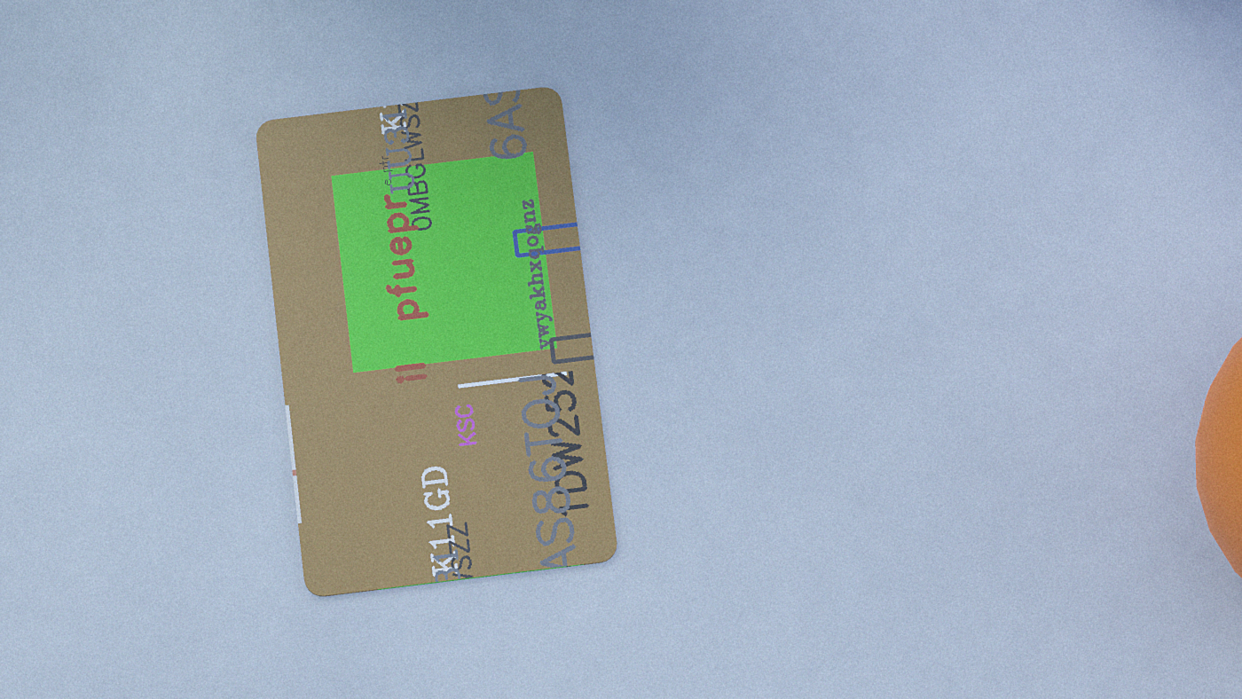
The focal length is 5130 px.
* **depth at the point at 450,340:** 35.0 inches
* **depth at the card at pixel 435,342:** 35.0 inches
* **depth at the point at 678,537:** 34.7 inches
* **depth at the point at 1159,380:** 35.0 inches
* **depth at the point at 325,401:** 35.0 inches
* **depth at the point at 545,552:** 34.7 inches
